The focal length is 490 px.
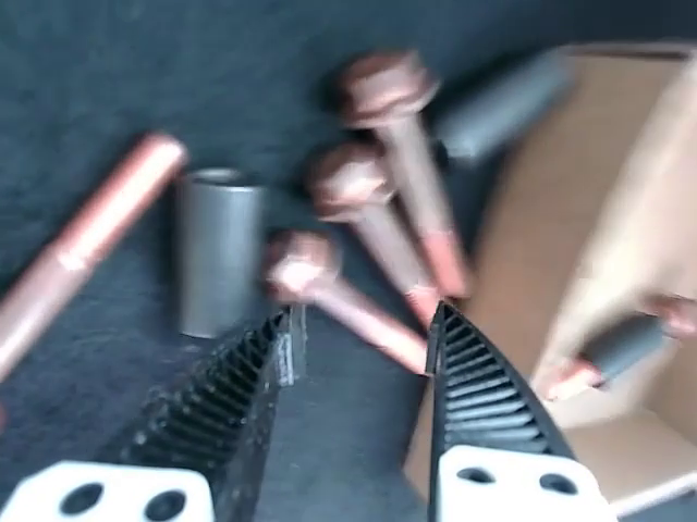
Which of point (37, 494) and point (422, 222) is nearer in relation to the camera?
point (37, 494)

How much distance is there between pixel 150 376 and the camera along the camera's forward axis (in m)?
0.164

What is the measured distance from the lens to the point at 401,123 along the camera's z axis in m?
0.146

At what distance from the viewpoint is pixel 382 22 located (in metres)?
0.143

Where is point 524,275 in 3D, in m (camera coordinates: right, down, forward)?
(0.065, 0.007, 0.174)

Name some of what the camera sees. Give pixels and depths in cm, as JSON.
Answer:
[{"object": "grey sleeve", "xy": [218, 250], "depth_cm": 14.1}, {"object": "cardboard box", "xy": [545, 228], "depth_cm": 16.7}]

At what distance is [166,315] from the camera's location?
6.20 inches

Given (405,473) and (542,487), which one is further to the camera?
(405,473)

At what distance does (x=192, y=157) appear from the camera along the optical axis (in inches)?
5.47

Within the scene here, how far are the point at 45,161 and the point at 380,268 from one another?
0.355ft

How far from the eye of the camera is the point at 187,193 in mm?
136

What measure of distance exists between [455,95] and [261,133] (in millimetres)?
65

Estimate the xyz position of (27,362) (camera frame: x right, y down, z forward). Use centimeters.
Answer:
(-9.1, 3.2, 14.6)

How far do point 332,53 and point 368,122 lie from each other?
2.2 cm

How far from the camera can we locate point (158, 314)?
0.513 ft

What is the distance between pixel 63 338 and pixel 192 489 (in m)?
0.097

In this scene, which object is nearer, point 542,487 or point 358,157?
point 542,487

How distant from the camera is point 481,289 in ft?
0.628
